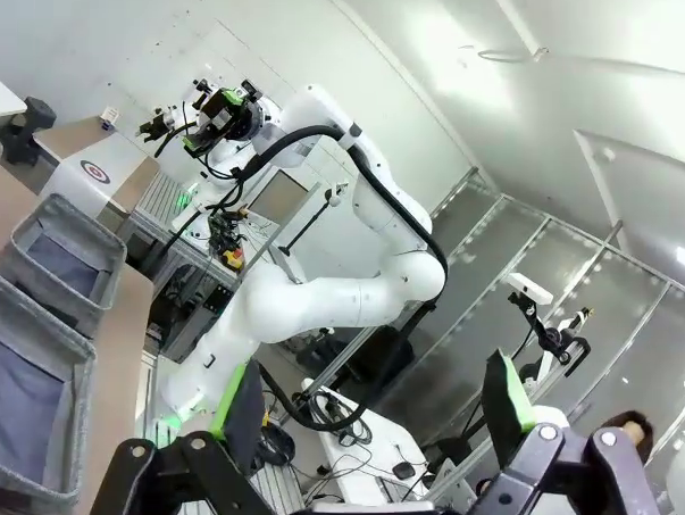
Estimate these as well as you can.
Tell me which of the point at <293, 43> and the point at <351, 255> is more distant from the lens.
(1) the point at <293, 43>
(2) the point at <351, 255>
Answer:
2
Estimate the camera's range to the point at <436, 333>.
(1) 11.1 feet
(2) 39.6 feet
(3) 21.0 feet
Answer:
1
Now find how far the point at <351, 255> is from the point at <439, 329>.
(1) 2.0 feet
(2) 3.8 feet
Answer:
2
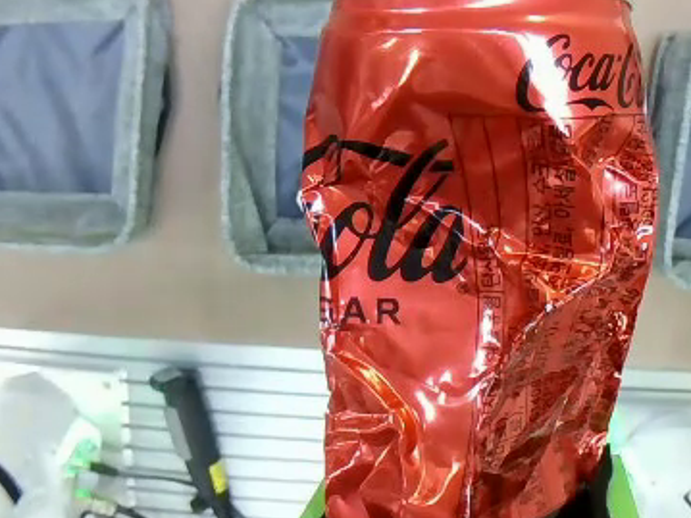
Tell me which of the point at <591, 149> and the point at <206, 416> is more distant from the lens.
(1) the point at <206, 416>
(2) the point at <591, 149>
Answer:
1
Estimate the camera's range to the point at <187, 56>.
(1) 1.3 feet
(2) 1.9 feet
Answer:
2
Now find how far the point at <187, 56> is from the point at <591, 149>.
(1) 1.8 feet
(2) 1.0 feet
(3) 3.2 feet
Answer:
1
